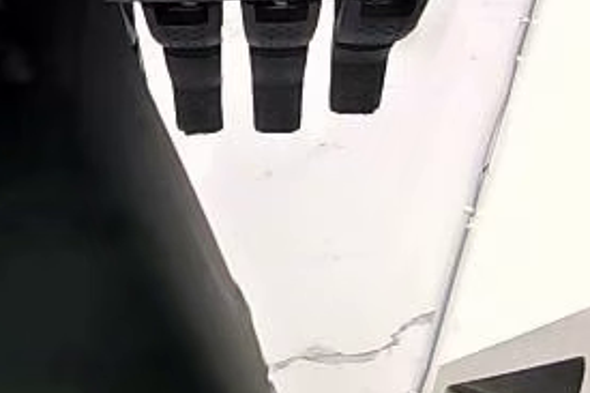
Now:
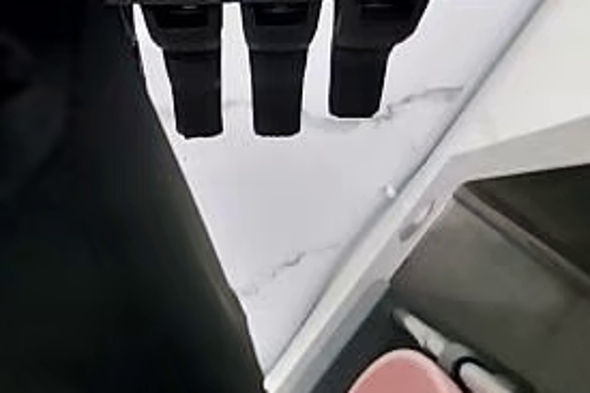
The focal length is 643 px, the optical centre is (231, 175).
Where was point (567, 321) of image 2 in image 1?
out of view
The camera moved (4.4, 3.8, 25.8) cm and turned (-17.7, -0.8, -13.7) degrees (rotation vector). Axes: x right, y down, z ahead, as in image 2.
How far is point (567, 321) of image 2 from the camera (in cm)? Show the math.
Match in image 1: out of view, so can't triangulate
Depth by eye ≈ 28.3 cm
